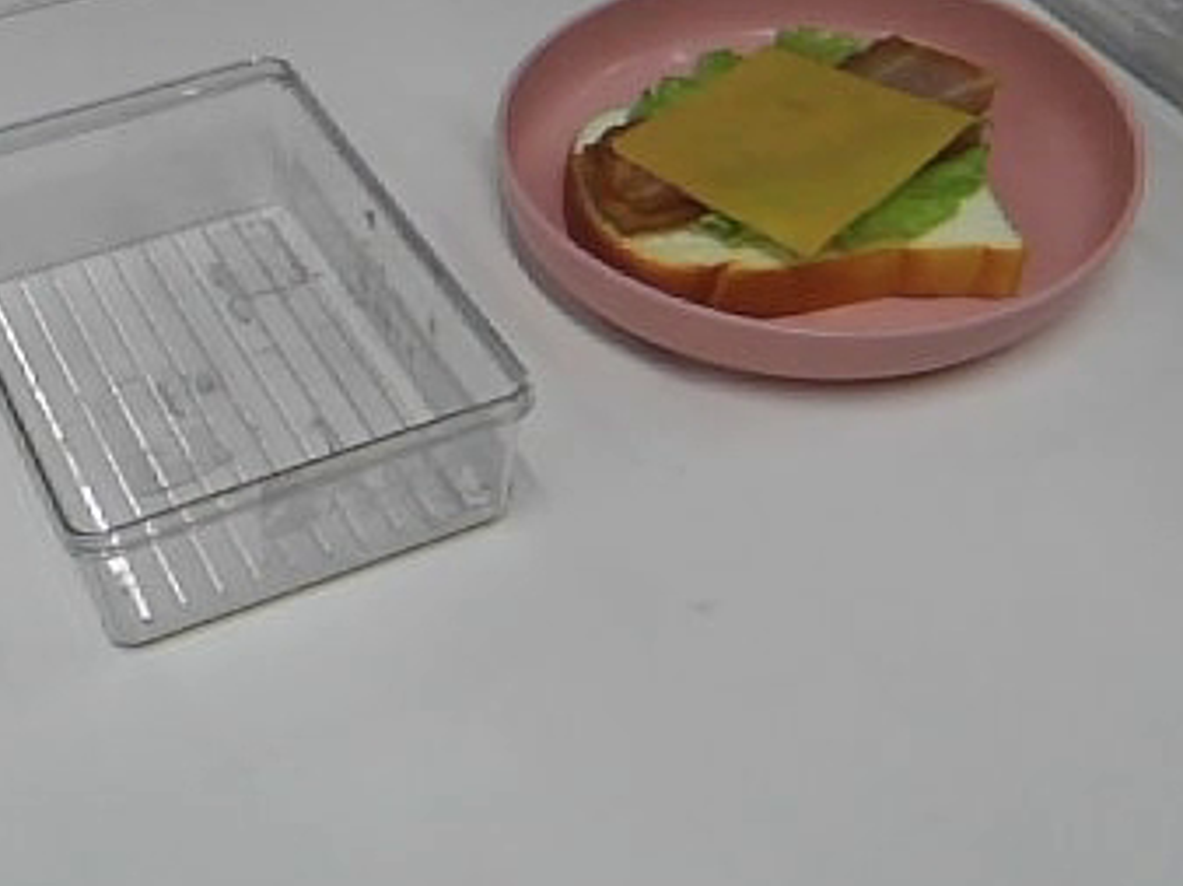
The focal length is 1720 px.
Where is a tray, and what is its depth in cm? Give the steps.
Location: (211, 344)
Edges: (12, 426), (422, 236)
Size in pixels = sqrt((422 - 12)**2 + (426 - 236)**2) = 452 px
Actual size ~ 13.8 cm
Distance from the camera = focal length * actual size / size in pixels = 1720 * 13.8 / 452 = 52.5 cm
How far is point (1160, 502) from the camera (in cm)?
49.7
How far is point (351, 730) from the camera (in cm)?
45.1
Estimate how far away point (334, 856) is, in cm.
42.5
